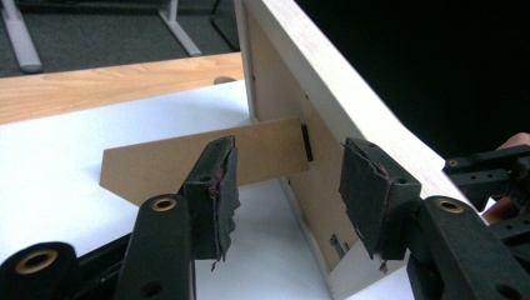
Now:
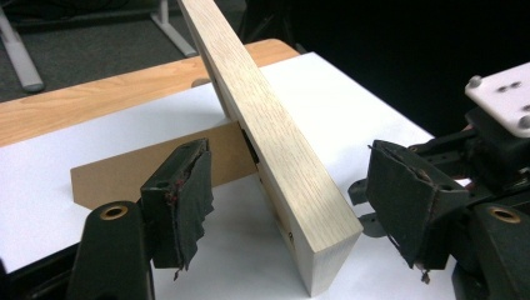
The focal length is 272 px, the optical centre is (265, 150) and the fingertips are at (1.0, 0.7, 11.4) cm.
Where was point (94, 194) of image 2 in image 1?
[124, 178]
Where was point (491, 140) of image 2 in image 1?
out of view
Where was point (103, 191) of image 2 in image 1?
[134, 176]
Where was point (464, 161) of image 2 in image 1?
[513, 182]
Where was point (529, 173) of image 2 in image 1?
out of view
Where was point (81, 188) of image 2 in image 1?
[111, 171]
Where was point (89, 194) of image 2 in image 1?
[118, 178]
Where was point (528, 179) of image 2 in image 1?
out of view
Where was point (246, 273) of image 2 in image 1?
[274, 273]
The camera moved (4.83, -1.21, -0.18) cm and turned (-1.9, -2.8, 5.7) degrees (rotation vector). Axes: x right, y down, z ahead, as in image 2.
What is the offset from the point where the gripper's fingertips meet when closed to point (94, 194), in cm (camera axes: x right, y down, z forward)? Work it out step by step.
In image 1: (124, 178)
Lens distortion: small
Corrected for the turn = (124, 178) rotated by (1.9, 2.8, -5.7) degrees = (144, 181)
Parallax in x = 144 - 94 = 50 px
Pixels from centre = 144 - 265 = -121 px
Depth = (focal length * move right - pixels from centre * move ahead) / parallax = (272 * 4.83 - (-121) * (-0.18)) / 50 = (1313.76 - 21.78) / 50 = 1291.98 / 50 = 25.8 cm
Right of the camera = (x - centre x) * depth / focal length = (94 - 265) * 25.8 / 272 = -16.2 cm
Down from the camera = (y - centre y) * depth / focal length = (194 - 150) * 25.8 / 272 = 4.2 cm
Offset = (right, down, depth) - fingertips = (-16.2, 4.2, 25.8) - (1.0, 0.7, 11.4) = (-17.2, 3.5, 14.4) cm
Between the fingers? no
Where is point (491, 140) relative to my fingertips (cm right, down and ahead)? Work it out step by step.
In image 1: out of view, so can't triangulate
Estimated depth ≈ 17.7 cm
Right of the camera ≈ 14.9 cm
Down from the camera ≈ -0.6 cm
Offset = (right, down, depth) - fingertips = (14.9, -0.6, 17.7) - (1.0, 0.7, 11.4) = (13.9, -1.3, 6.3) cm
Between the fingers? no
